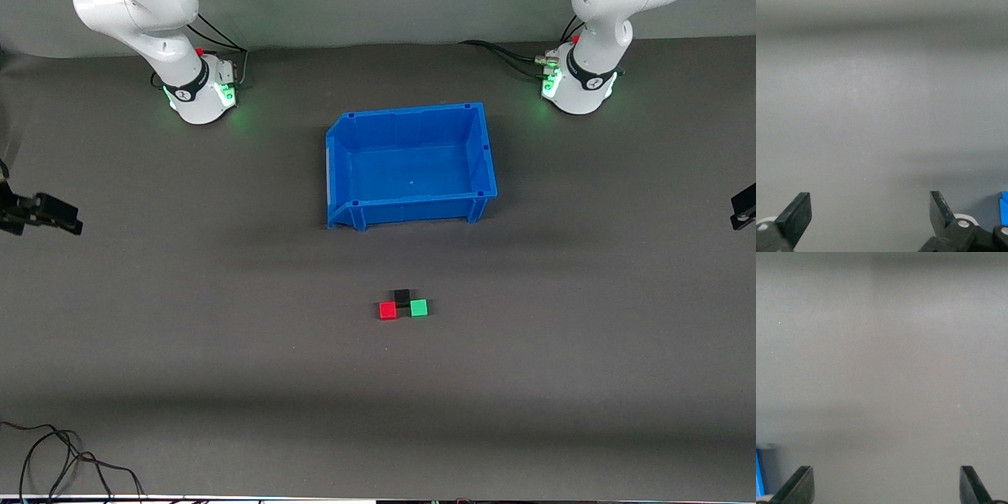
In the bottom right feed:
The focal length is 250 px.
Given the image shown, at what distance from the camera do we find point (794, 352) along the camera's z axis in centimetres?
59.4

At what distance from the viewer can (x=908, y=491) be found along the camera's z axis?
24.93 inches

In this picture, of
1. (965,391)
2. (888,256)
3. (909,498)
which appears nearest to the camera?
(888,256)

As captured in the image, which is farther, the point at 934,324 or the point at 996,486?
the point at 996,486

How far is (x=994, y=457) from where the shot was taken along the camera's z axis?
23.74 inches

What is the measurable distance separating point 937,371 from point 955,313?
0.452 feet

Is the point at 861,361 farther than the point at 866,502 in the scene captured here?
No

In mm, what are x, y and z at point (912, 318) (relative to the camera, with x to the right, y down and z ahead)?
(69, -133, 562)

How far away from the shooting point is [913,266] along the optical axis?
1.788 feet

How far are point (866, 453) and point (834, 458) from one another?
0.083 meters

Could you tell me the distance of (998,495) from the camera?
2.029 feet

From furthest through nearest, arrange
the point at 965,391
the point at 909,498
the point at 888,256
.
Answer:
1. the point at 909,498
2. the point at 965,391
3. the point at 888,256

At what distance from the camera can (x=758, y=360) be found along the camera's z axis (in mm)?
602

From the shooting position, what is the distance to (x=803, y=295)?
0.571 meters

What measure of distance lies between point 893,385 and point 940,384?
0.110 m

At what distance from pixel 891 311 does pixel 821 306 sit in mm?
156

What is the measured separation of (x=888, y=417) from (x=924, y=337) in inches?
8.20

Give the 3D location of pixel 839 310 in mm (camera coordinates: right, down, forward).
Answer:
(-94, -151, 571)

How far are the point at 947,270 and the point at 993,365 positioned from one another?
23.8 cm

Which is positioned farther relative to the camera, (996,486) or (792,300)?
(996,486)

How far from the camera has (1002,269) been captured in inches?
20.96

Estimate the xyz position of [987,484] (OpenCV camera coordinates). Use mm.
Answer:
(273, 275, 616)

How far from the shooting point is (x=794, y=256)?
56.0cm
